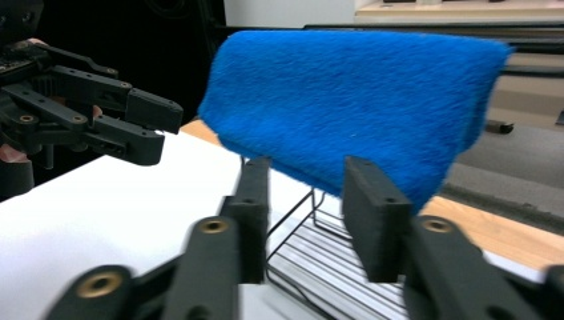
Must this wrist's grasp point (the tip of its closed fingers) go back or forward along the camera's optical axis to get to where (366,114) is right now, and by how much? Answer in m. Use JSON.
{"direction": "forward", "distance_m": 0.019}

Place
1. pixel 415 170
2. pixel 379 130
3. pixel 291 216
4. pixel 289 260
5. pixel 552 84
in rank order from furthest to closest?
pixel 552 84 → pixel 291 216 → pixel 289 260 → pixel 379 130 → pixel 415 170

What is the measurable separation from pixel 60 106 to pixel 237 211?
164mm

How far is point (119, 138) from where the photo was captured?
0.179 metres

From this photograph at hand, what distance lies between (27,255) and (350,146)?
0.506 m

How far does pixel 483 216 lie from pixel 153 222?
488mm

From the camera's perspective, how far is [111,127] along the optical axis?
0.573 feet

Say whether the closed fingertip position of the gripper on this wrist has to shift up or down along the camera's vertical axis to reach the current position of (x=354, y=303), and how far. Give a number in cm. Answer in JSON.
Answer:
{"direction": "down", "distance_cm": 14.9}

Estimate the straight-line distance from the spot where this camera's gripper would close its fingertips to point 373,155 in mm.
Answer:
31

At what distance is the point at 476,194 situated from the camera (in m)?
1.281

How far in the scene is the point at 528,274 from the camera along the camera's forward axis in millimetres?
319

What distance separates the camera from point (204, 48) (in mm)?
1567

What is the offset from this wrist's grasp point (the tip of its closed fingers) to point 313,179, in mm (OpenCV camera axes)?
(7, 3, 29)

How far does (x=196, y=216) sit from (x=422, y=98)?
1.303 ft

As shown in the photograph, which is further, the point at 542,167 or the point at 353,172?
the point at 542,167

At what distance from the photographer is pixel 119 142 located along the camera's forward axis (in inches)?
7.09

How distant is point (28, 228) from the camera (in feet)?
1.510

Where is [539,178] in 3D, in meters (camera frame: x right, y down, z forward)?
(1.193, 0.085, 1.327)

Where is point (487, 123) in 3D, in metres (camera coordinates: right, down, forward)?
(1.269, -0.223, 1.767)

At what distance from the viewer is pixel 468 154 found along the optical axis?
1530 millimetres

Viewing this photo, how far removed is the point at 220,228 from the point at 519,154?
1.890 metres

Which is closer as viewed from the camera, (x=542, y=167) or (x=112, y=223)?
(x=112, y=223)

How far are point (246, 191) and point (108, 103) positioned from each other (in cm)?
19.6

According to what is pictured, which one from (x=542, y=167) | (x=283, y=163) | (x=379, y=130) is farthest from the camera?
(x=542, y=167)

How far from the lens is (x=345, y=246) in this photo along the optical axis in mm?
375

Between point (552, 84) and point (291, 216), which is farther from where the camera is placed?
point (552, 84)

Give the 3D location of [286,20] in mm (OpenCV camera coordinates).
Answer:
(27, -725, 1507)
